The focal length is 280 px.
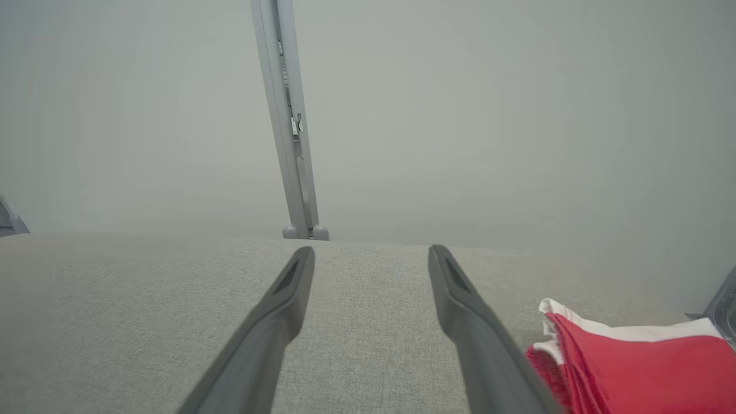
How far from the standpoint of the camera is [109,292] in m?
0.30

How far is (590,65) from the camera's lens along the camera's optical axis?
0.47 m

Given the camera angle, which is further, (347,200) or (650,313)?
(347,200)

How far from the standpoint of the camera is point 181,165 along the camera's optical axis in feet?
2.24

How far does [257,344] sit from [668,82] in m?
0.73

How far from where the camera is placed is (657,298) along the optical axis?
28.9cm

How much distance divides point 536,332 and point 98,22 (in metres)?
0.93

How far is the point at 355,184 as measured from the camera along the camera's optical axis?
25.53 inches

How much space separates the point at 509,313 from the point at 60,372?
0.38m

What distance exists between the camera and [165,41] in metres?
0.55

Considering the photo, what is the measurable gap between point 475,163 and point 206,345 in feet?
1.81

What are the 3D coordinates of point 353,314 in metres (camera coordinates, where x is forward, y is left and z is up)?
(0.266, 0.013, -0.079)

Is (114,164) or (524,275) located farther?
(114,164)

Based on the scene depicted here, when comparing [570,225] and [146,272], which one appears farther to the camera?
[570,225]

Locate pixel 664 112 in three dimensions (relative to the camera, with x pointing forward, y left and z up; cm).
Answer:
(47.8, -53.4, 21.1)

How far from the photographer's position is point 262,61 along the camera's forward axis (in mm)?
550

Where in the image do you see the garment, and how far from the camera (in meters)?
(644, 368), 0.173 meters

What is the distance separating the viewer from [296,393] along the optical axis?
199 millimetres
